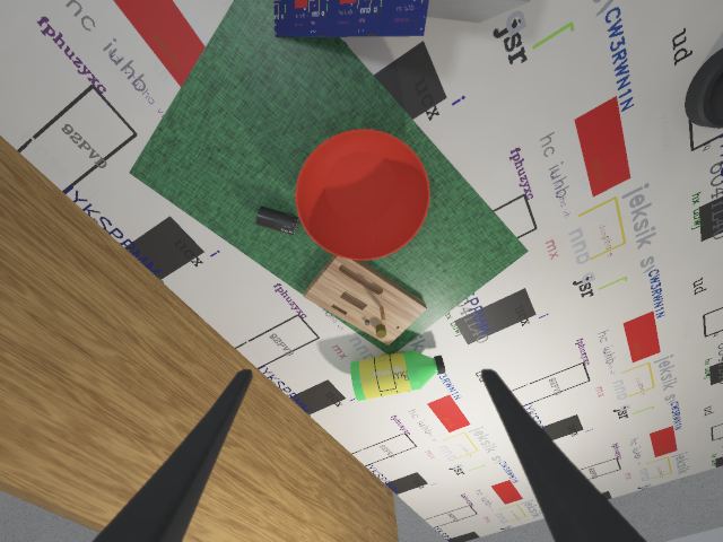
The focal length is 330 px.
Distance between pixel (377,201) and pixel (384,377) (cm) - 28.3 centimeters
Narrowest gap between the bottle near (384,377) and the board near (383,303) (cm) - 2.0 centimeters
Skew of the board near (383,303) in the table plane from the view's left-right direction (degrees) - 38 deg
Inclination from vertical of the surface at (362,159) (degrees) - 90 deg
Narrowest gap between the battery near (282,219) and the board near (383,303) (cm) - 6.6 centimeters
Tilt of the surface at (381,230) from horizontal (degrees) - 48 deg
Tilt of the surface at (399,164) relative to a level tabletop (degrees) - 45 deg
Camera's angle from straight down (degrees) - 30 deg
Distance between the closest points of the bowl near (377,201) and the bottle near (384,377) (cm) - 20.6 centimeters
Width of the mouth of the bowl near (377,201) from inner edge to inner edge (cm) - 15.4 centimeters
